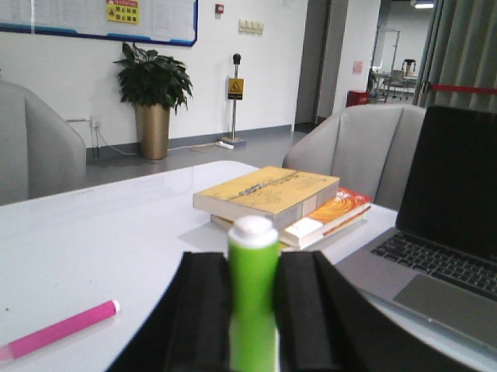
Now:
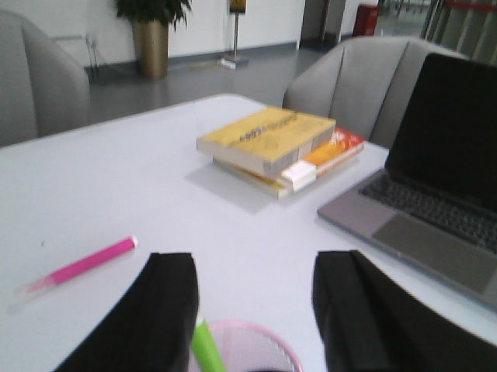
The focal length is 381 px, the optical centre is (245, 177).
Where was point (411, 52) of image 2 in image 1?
[407, 117]
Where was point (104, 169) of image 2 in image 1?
[90, 229]
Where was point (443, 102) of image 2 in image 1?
[452, 154]
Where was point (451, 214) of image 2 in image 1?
[479, 275]
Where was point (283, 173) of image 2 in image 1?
[288, 230]
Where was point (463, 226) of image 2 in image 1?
[495, 287]
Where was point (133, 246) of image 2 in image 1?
[114, 313]
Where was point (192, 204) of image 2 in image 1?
hidden
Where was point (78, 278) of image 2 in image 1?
[43, 350]
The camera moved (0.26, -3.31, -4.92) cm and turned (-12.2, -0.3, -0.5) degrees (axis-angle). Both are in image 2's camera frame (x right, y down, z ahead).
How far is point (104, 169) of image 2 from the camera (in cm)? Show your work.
Match in image 1: (90, 229)
Lens distortion: small
With the camera's turn undone = (90, 229) rotated by (12.2, 0.3, 0.5) degrees = (93, 146)
Shift in y = 146 - 169 = -23 px
Pixels from centre = 146 - 177 = -31 px
Depth = (focal length × move down - pixels from centre × move ahead) / shift = (381 × (-3.31) - (-31) × (-4.92)) / (-23) = (-1261.11 - 152.52) / (-23) = -1413.63 / (-23) = 61.5 cm
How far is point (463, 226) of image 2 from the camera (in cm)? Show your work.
Match in image 1: (495, 287)
Lens distortion: small
With the camera's turn undone = (495, 287) rotated by (12.2, 0.3, 0.5) degrees = (488, 205)
Shift in x = 488 - 463 = 25 px
Pixels from centre = 488 - 245 = 243 px
Depth = (focal length × move right - pixels from centre × move ahead) / shift = (381 × 0.26 - 243 × (-4.92)) / 25 = (99.06 - (-1195.56)) / 25 = 1294.62 / 25 = 51.8 cm
